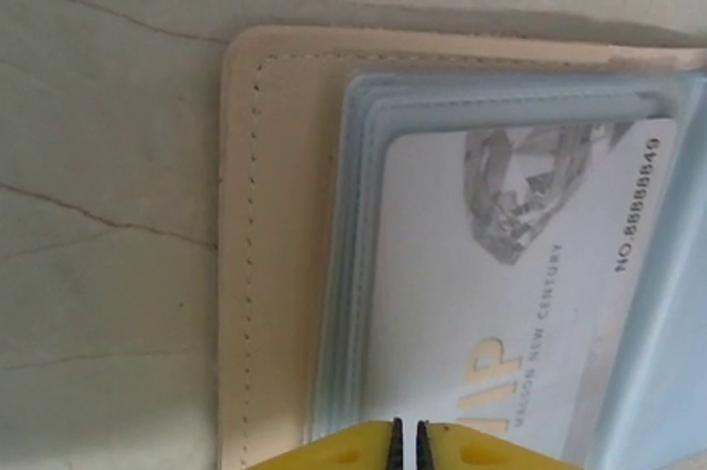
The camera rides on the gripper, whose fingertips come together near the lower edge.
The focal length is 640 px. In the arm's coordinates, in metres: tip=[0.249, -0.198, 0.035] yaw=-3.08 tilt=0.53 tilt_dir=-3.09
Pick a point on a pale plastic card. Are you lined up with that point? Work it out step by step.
Pale plastic card: at (513, 278)
Spot straight below the gripper: (368, 399)
Gap right in the picture ≈ 0.027 m
Gap up in the picture ≈ 0.015 m
Picture right, in the arm's axes = (cos(yaw), sin(yaw)) = (cos(-3.08), sin(-3.08)) = (-0.998, -0.062)
Picture up, in the arm's axes = (-sin(yaw), cos(yaw)) = (0.062, -0.998)
Move = gap right × picture right + gap up × picture up = 0.027 × (-0.998, -0.062) + 0.015 × (0.062, -0.998) = (-0.026, -0.017) m
Target = tip + move = (0.249, -0.198) + (-0.026, -0.017) = (0.223, -0.215) m
Distance to move = √((-0.026)² + (-0.017)²) = 0.031 m
Lined up (within 0.02 m)? 0.031 ≥ 0.02, so no
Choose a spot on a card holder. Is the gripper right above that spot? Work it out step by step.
Card holder: at (262, 246)
Spot straight below the gripper: (368, 399)
Gap right in the picture ≈ -0.013 m
Gap up in the picture ≈ 0.030 m
Picture right, in the arm's axes = (cos(yaw), sin(yaw)) = (cos(-3.08), sin(-3.08)) = (-0.998, -0.062)
Picture up, in the arm's axes = (-sin(yaw), cos(yaw)) = (0.062, -0.998)
Move = gap right × picture right + gap up × picture up = -0.013 × (-0.998, -0.062) + 0.030 × (0.062, -0.998) = (0.015, -0.029) m
Target = tip + move = (0.249, -0.198) + (0.015, -0.029) = (0.264, -0.227) m
Distance to move = √(0.015² + (-0.029)²) = 0.033 m
Lined up (within 0.02 m)? 0.033 ≥ 0.02, so no
